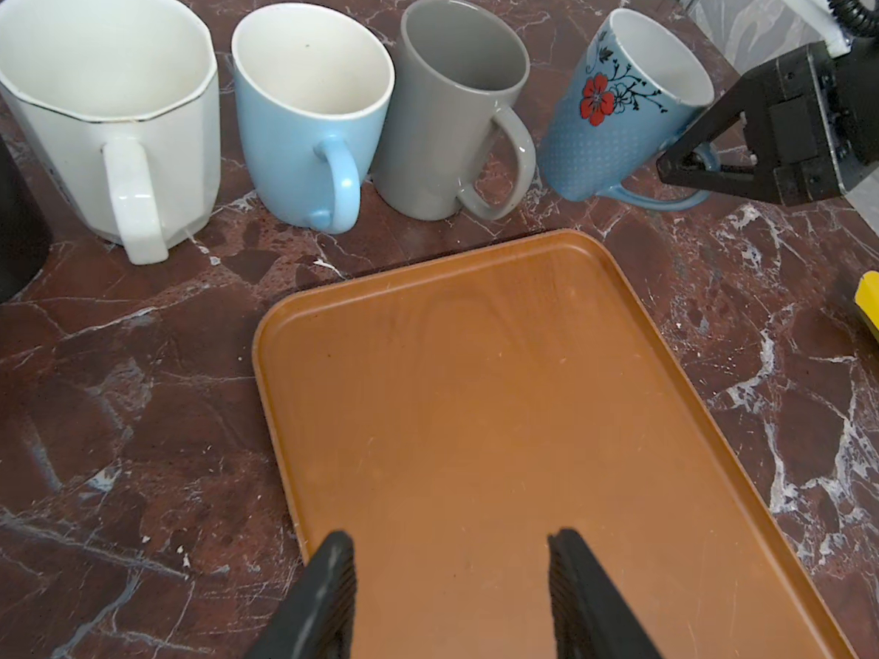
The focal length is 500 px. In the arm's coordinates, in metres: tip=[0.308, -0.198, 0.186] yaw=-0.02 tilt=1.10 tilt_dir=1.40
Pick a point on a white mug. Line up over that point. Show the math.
White mug: at (98, 53)
Going straight down, the gripper lands at: (336, 615)
Error right in the picture ~ -0.154 m
Error up in the picture ~ 0.213 m
Picture right, in the arm's axes = (cos(yaw), sin(yaw)) = (cos(-0.02), sin(-0.02)) = (1.000, -0.020)
Picture up, in the arm's axes = (-sin(yaw), cos(yaw)) = (0.020, 1.000)
Move = error right * picture right + error up * picture up = -0.154 * (1.000, -0.020) + 0.213 * (0.020, 1.000) = (-0.150, 0.216) m
Target = tip + move = (0.308, -0.198) + (-0.150, 0.216) = (0.158, 0.018) m
Length of the move = sqrt((-0.150)**2 + 0.216**2) = 0.263 m
Lined up before moving (within 0.02 m)? 0.263 >= 0.02, so no
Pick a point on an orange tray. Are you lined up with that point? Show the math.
Orange tray: at (482, 404)
Going straight down, the gripper lands at: (336, 615)
Error right in the picture ~ 0.075 m
Error up in the picture ~ 0.103 m
Picture right, in the arm's axes = (cos(yaw), sin(yaw)) = (cos(-0.02), sin(-0.02)) = (1.000, -0.020)
Picture up, in the arm's axes = (-sin(yaw), cos(yaw)) = (0.020, 1.000)
Move = error right * picture right + error up * picture up = 0.075 * (1.000, -0.020) + 0.103 * (0.020, 1.000) = (0.077, 0.101) m
Target = tip + move = (0.308, -0.198) + (0.077, 0.101) = (0.385, -0.097) m
Length of the move = sqrt(0.077**2 + 0.101**2) = 0.127 m
Lined up (within 0.02 m)? 0.127 >= 0.02, so no
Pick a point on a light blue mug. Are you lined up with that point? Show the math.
Light blue mug: at (315, 75)
Going straight down, the gripper lands at: (336, 615)
Error right in the picture ~ -0.054 m
Error up in the picture ~ 0.255 m
Picture right, in the arm's axes = (cos(yaw), sin(yaw)) = (cos(-0.02), sin(-0.02)) = (1.000, -0.020)
Picture up, in the arm's axes = (-sin(yaw), cos(yaw)) = (0.020, 1.000)
Move = error right * picture right + error up * picture up = -0.054 * (1.000, -0.020) + 0.255 * (0.020, 1.000) = (-0.049, 0.256) m
Target = tip + move = (0.308, -0.198) + (-0.049, 0.256) = (0.259, 0.058) m
Length of the move = sqrt((-0.049)**2 + 0.256**2) = 0.261 m
Lined up (within 0.02 m)? 0.261 >= 0.02, so no
